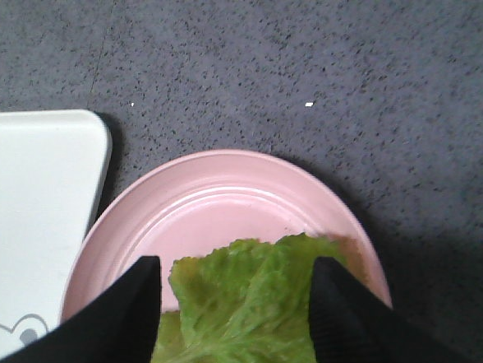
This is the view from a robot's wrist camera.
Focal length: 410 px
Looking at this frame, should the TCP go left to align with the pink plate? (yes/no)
Yes
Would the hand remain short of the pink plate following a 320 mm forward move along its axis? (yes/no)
No
